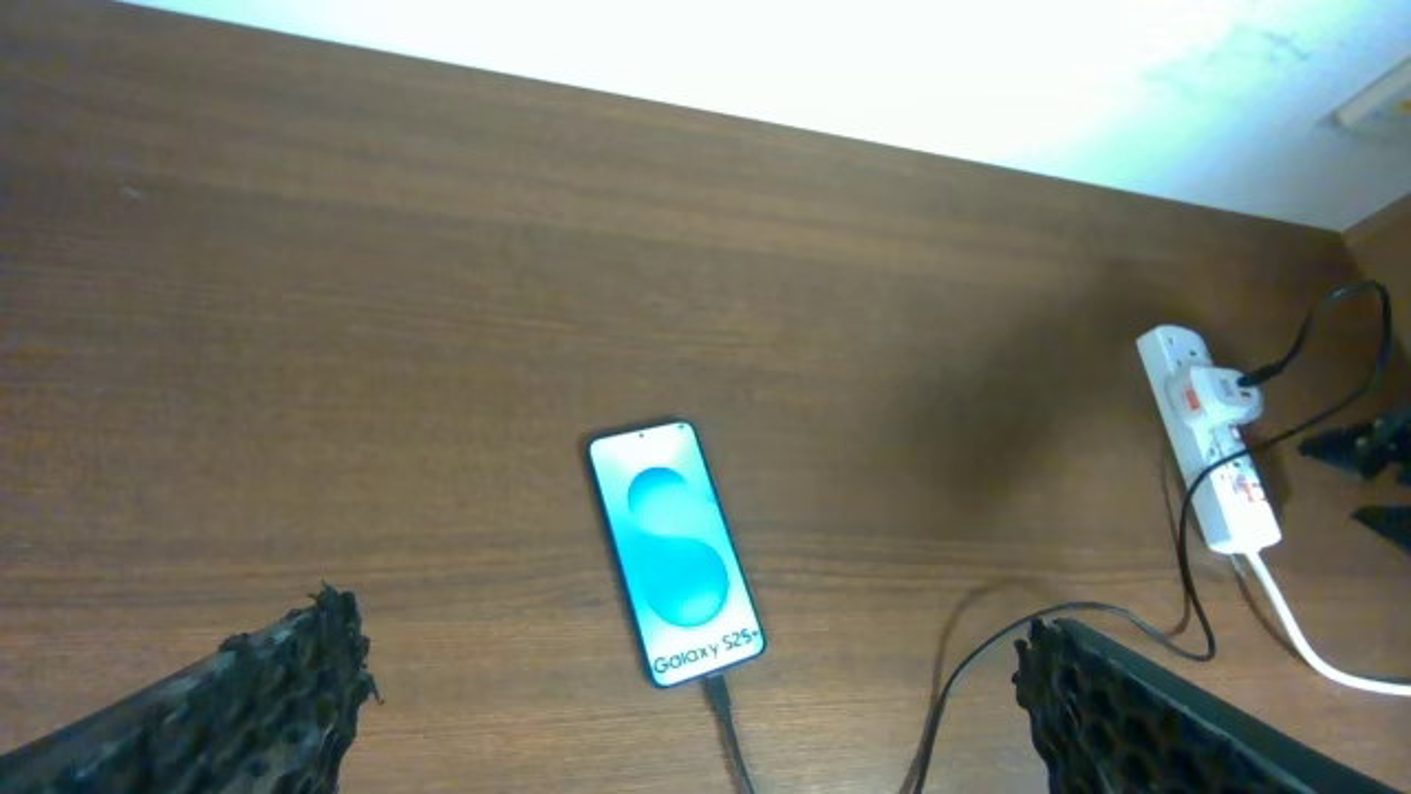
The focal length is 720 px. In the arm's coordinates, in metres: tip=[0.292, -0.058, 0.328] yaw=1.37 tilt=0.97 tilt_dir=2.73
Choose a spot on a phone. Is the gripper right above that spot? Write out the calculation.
Phone: pixel (669, 530)
Where the gripper would land: (520, 737)
Offset right in the image ≈ 0.077 m
Offset up in the image ≈ 0.121 m
Image right, in the arm's axes = (cos(yaw), sin(yaw)) = (cos(1.37), sin(1.37)) = (0.199, 0.980)
Image up, in the arm's axes = (-sin(yaw), cos(yaw)) = (-0.980, 0.199)
Move = offset right · image right + offset up · image up = 0.077 · (0.199, 0.980) + 0.121 · (-0.980, 0.199) = (-0.103, 0.100) m
Goal = tip + move = (0.292, -0.058) + (-0.103, 0.100) = (0.189, 0.042) m
Distance to move = √((-0.103)² + 0.100²) = 0.144 m
Lined up (within 0.02 m)? 0.144 ≥ 0.02, so no
